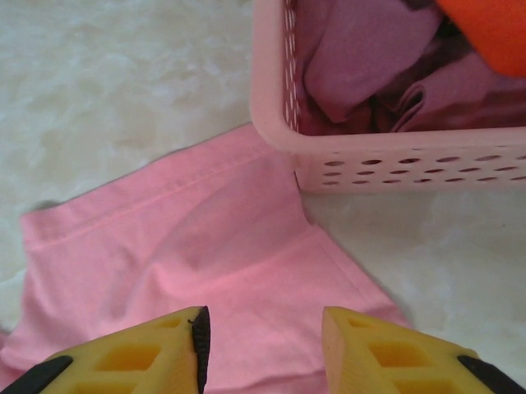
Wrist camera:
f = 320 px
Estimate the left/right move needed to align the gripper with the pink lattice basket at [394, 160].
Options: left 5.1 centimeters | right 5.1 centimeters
right 5.1 centimeters
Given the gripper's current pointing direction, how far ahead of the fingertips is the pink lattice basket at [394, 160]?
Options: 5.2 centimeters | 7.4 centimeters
5.2 centimeters
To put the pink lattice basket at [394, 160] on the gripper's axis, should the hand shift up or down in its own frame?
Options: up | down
up
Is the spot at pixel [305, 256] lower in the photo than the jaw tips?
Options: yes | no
no
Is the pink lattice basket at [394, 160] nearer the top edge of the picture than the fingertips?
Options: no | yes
yes
